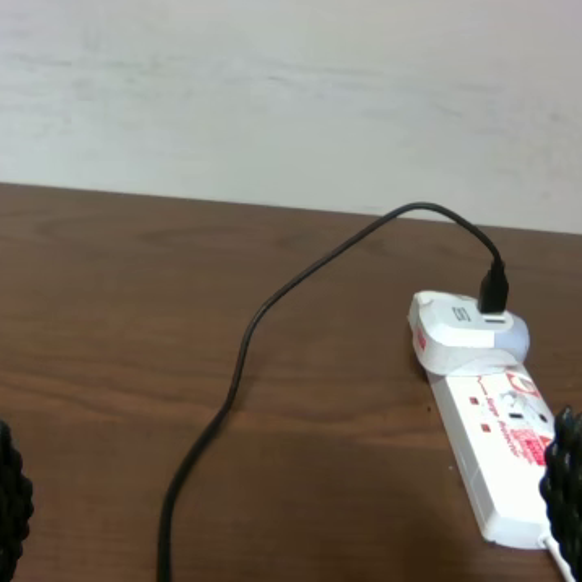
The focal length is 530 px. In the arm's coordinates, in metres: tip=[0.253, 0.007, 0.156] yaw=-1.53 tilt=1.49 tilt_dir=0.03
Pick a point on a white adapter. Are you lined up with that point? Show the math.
White adapter: pixel (469, 345)
Spot straight below the gripper: below the picture
Offset right in the picture: about 0.126 m
Offset up in the picture: about 0.200 m
Picture right, in the arm's axes = (cos(yaw), sin(yaw)) = (cos(-1.53), sin(-1.53)) = (0.041, -0.999)
Picture up, in the arm's axes = (-sin(yaw), cos(yaw)) = (0.999, 0.041)
Move = offset right * picture right + offset up * picture up = 0.126 * (0.041, -0.999) + 0.200 * (0.999, 0.041) = (0.205, -0.118) m
Target = tip + move = (0.253, 0.007) + (0.205, -0.118) = (0.458, -0.111) m
Length of the move = sqrt(0.205^2 + (-0.118)^2) = 0.237 m
Lined up (within 0.02 m)? 0.237 >= 0.02, so no
